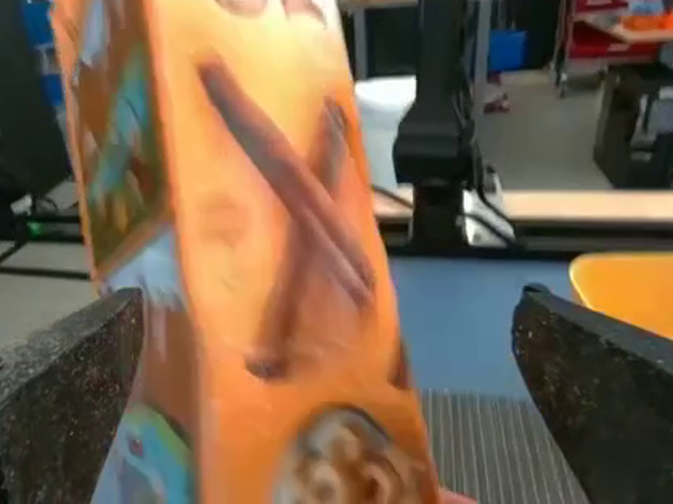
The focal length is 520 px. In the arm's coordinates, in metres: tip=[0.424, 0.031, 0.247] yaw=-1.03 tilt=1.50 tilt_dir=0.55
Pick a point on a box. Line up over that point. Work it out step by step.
Box: pixel (273, 418)
Where the gripper would land: (338, 471)
Gap right in the picture ≈ -0.014 m
Gap up in the picture ≈ 0.004 m
Picture right, in the arm's axes = (cos(yaw), sin(yaw)) = (cos(-1.03), sin(-1.03)) = (0.515, -0.857)
Picture up, in the arm's axes = (-sin(yaw), cos(yaw)) = (0.857, 0.515)
Move = gap right × picture right + gap up × picture up = -0.014 × (0.515, -0.857) + 0.004 × (0.857, 0.515) = (-0.004, 0.014) m
New position = tip + move = (0.424, 0.031) + (-0.004, 0.014) = (0.420, 0.045) m
Distance to move = √((-0.004)² + 0.014²) = 0.015 m
Already lined up (within 0.02 m)? 0.015 < 0.02, so yes
